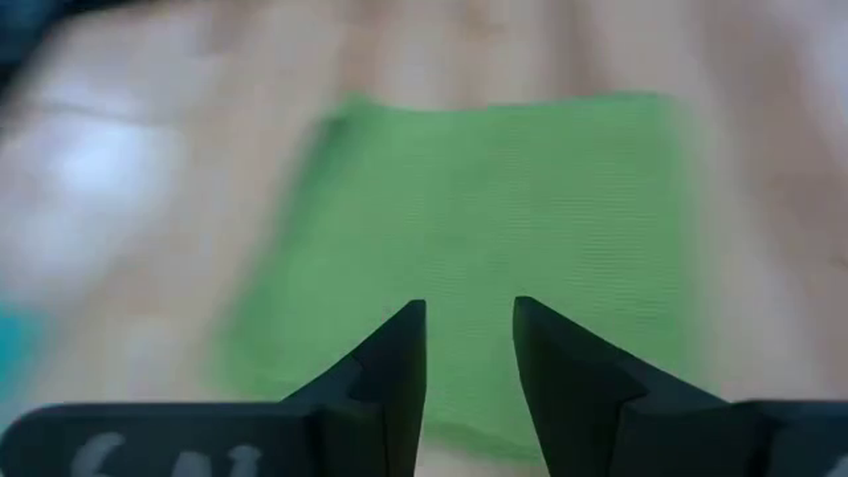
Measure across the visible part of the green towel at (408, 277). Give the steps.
Real size ≈ 21.4 cm
Opposite edges: (252, 280), (692, 273)
Apparent size = sqrt((692 - 252)^2 + (280 - 273)^2) = 440 px
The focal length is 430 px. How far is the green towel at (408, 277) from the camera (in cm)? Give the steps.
Depth = focal length * real size / apparent size = 430 * 21.4 / 440 = 20.9 cm
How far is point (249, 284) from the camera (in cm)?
23.0
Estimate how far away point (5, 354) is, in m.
0.242
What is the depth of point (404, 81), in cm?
28.4
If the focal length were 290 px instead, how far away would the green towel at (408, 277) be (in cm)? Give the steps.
Depth = focal length * real size / apparent size = 290 * 21.4 / 440 = 14.1 cm
